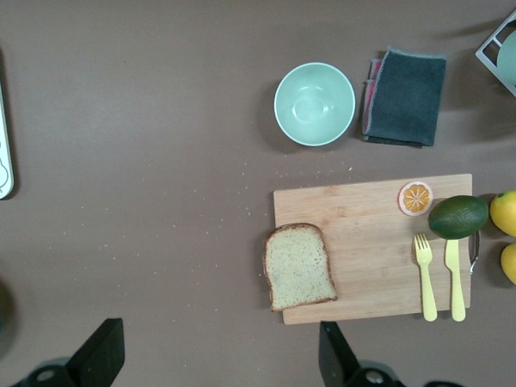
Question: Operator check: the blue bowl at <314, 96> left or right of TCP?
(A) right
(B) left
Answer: A

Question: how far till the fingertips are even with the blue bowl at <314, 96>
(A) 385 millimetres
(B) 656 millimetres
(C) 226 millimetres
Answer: A

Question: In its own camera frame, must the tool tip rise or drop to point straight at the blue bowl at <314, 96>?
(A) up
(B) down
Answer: A

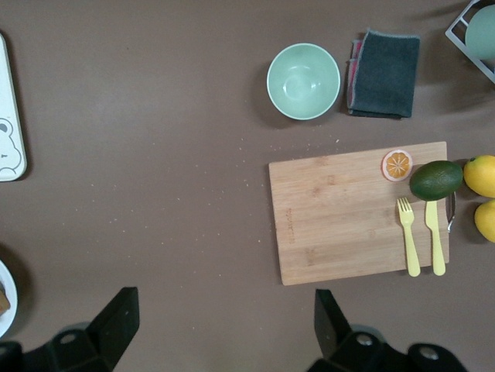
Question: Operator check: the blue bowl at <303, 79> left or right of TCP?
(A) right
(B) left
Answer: A

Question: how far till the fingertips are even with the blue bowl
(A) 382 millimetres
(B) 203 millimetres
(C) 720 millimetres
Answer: A

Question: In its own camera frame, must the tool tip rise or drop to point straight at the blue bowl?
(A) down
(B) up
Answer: B

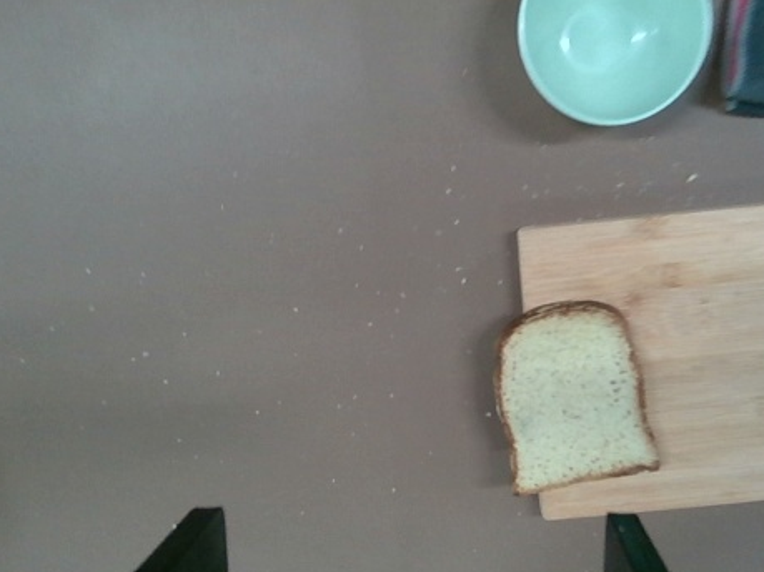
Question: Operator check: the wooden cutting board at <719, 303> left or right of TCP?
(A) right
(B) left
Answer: A

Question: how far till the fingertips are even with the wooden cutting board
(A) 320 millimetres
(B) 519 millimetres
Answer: A

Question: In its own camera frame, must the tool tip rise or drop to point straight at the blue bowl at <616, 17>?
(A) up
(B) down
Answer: A

